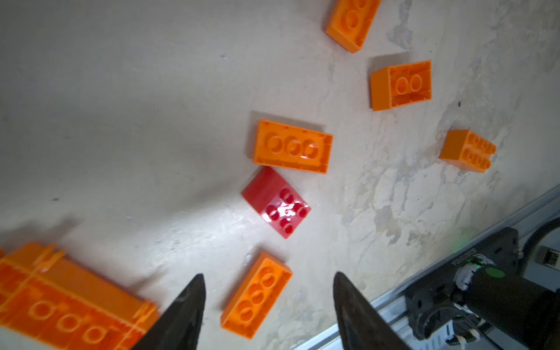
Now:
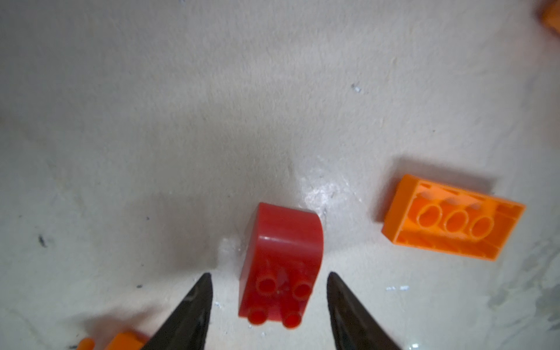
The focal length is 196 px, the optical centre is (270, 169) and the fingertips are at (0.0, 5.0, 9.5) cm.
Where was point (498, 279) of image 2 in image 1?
[344, 201]
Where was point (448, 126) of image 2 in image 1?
[288, 88]
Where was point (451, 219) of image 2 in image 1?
[290, 146]
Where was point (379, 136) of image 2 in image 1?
[243, 89]
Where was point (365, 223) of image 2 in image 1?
[243, 158]
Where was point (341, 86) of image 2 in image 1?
[214, 55]
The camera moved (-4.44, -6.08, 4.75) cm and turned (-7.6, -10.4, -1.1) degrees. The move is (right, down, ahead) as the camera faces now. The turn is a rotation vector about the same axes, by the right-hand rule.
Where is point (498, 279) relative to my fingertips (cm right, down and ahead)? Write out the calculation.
Match in image 1: (344, 201)
Lens distortion: small
With the camera's turn undone = (344, 201) rotated by (7.6, 10.4, 1.1) degrees = (386, 178)
Shift in x = 386 - 498 = -112 px
Pixels from centre = 386 - 270 = 116 px
Depth = (focal length * move right - pixels from centre * move ahead) / shift = (196 * (-4.44) - 116 * 4.75) / (-112) = (-870.24 - 551) / (-112) = -1421.24 / (-112) = 12.7 cm
Right of the camera ≈ 14.8 cm
Down from the camera ≈ 6.7 cm
Offset = (right, down, depth) - fingertips = (14.8, 6.7, 12.7) - (0.0, 5.0, 9.5) = (14.8, 1.7, 3.2) cm
Between the fingers? no
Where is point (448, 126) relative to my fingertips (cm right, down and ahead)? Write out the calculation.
Match in image 1: (288, 88)
Lens distortion: small
With the camera's turn undone = (288, 88) rotated by (7.6, 10.4, 1.1) degrees = (330, 53)
Shift in x = 330 - 448 = -118 px
Pixels from centre = 330 - 270 = 60 px
Depth = (focal length * move right - pixels from centre * move ahead) / shift = (196 * (-4.44) - 60 * 4.75) / (-118) = (-870.24 - 285) / (-118) = -1155.24 / (-118) = 9.8 cm
Right of the camera ≈ 9.0 cm
Down from the camera ≈ -2.0 cm
Offset = (right, down, depth) - fingertips = (9.0, -2.0, 9.8) - (0.0, 5.0, 9.5) = (9.0, -7.0, 0.3) cm
Between the fingers? no
